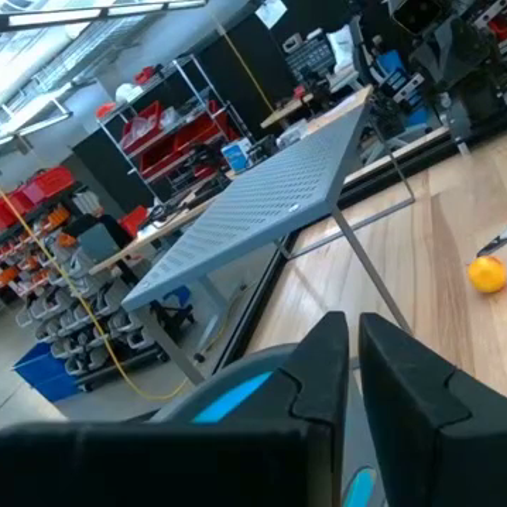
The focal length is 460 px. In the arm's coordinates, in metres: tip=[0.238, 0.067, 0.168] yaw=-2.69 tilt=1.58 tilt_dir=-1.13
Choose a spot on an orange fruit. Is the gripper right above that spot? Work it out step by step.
Orange fruit: at (485, 269)
Spot straight below the gripper: below the image
Offset right in the image ≈ 0.072 m
Offset up in the image ≈ 0.258 m
Image right, in the arm's axes = (cos(yaw), sin(yaw)) = (cos(-2.69), sin(-2.69)) = (-0.900, -0.436)
Image up, in the arm's axes = (-sin(yaw), cos(yaw)) = (0.436, -0.900)
Move = offset right × image right + offset up × image up = 0.072 × (-0.900, -0.436) + 0.258 × (0.436, -0.900) = (0.048, -0.264) m
Target = tip + move = (0.238, 0.067) + (0.048, -0.264) = (0.286, -0.197) m
Distance to move = √(0.048² + (-0.264)²) = 0.268 m
Lined up (within 0.02 m)? 0.268 ≥ 0.02, so no
